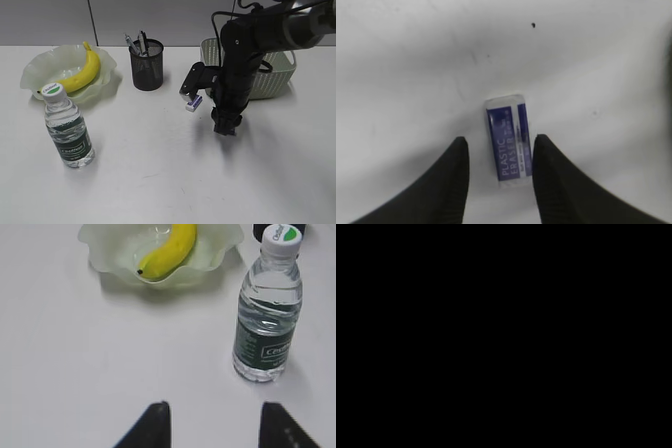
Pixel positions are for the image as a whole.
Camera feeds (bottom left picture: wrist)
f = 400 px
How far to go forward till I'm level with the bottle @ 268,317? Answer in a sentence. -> Projected onto the approach axis, the distance from the fingertips to the bottle @ 268,317 comes to 24.2 cm.
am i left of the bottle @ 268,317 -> Yep.
